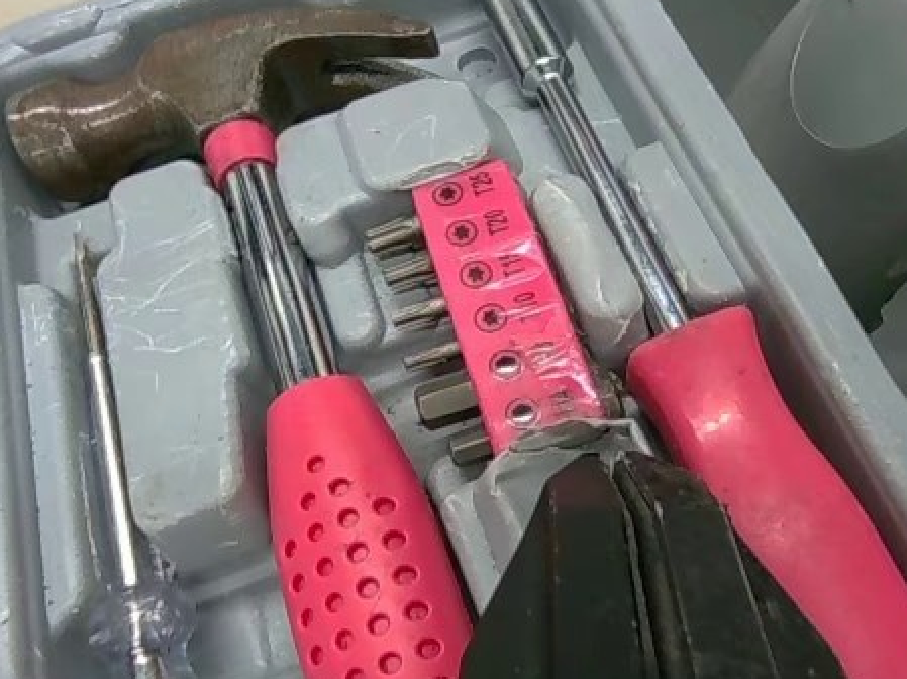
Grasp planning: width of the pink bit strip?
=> 0.014 m wide.
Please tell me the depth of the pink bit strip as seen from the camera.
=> Estimated at 0.105 m.
